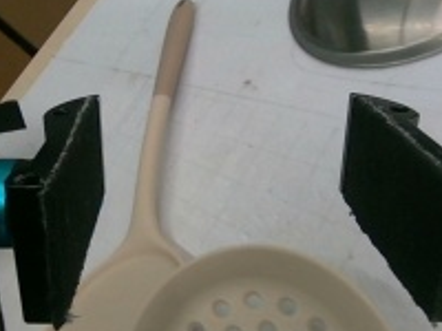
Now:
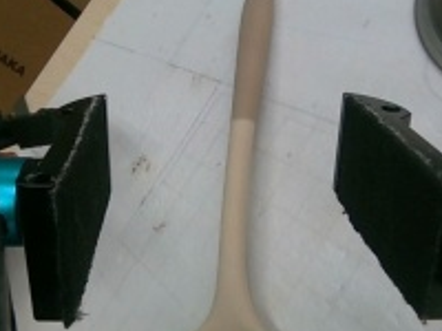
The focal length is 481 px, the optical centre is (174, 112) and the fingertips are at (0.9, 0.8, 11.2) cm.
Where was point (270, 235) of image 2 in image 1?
[178, 181]
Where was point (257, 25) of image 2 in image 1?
[179, 29]
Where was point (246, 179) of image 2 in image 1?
[160, 139]
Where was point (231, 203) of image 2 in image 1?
[146, 155]
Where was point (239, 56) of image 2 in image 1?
[163, 52]
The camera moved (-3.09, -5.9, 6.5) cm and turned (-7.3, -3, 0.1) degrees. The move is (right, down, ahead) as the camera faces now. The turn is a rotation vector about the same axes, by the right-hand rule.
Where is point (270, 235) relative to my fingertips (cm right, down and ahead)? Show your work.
In image 1: (178, 181)
Lens distortion: small
Corrected for the turn = (178, 181) rotated by (7.3, 3, -0.1) degrees = (203, 119)
Shift in y = 119 - 235 = -116 px
Pixels from centre = 119 - 112 = 7 px
Depth = (focal length · move down - pixels from centre · move ahead) / shift = (481 · (-5.9) - 7 · 6.5) / (-116) = (-2837.9 - 45.5) / (-116) = -2883.4 / (-116) = 24.9 cm
Right of the camera = (x - centre x) · depth / focal length = (270 - 174) · 24.9 / 481 = 5.0 cm
Down from the camera = (y - centre y) · depth / focal length = (235 - 112) · 24.9 / 481 = 6.4 cm
Offset = (right, down, depth) - fingertips = (5.0, 6.4, 24.9) - (0.9, 0.8, 11.2) = (4.1, 5.6, 13.7) cm
Would closing now pinch that exact spot? no
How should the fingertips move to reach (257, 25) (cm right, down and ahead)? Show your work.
In image 1: (179, 29)
Lens distortion: small
Corrected for the turn = (179, 29) rotated by (7.3, 3, -0.1) degrees = (205, -36)
Shift in y = -36 - 25 = -61 px
Pixels from centre = -36 - 112 = -148 px
Depth = (focal length · move down - pixels from centre · move ahead) / shift = (481 · (-5.9) - (-148) · 6.5) / (-61) = (-2837.9 - (-962)) / (-61) = -1875.9 / (-61) = 30.8 cm
Right of the camera = (x - centre x) · depth / focal length = (257 - 174) · 30.8 / 481 = 5.3 cm
Down from the camera = (y - centre y) · depth / focal length = (25 - 112) · 30.8 / 481 = -5.6 cm
Offset = (right, down, depth) - fingertips = (5.3, -5.6, 30.8) - (0.9, 0.8, 11.2) = (4.4, -6.4, 19.6) cm
Would closing now pinch that exact spot? no
